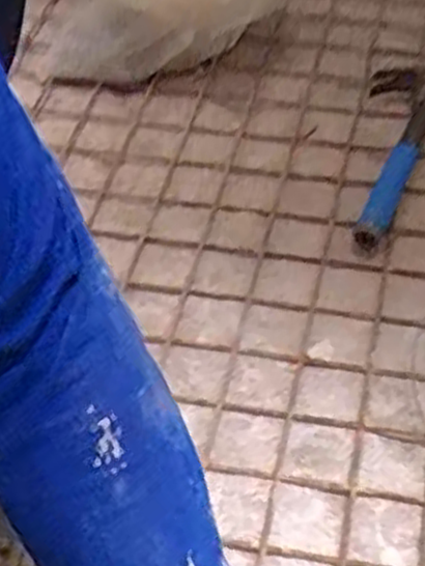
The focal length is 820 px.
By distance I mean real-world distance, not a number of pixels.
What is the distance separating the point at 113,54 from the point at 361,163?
0.309 meters

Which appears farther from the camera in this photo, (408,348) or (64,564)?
(408,348)

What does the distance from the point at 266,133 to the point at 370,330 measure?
28.3cm

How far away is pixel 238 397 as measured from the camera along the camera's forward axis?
2.088 feet

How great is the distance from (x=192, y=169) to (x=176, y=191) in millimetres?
32

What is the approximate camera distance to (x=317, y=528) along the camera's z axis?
0.563m

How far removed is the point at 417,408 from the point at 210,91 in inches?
18.19

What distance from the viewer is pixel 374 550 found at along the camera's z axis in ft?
1.774

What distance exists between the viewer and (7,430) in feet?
1.139

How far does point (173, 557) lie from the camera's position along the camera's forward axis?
0.344m

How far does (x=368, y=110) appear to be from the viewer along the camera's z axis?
0.895 metres

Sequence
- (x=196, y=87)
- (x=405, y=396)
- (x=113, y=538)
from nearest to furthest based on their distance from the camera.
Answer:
(x=113, y=538) < (x=405, y=396) < (x=196, y=87)

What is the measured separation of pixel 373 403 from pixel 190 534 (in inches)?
12.30

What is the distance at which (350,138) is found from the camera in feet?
2.797

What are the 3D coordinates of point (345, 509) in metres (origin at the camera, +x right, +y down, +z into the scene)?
(0.095, 0.161, 0.564)

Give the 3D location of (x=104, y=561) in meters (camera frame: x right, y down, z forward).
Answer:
(-0.047, 0.119, 0.342)

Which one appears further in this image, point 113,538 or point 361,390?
point 361,390

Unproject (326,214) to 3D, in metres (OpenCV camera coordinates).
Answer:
(0.108, -0.064, 0.783)

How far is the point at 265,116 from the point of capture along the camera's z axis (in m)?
0.889

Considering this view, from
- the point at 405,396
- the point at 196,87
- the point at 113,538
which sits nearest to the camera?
the point at 113,538

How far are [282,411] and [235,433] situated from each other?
0.042 metres

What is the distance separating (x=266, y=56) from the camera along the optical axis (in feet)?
3.150
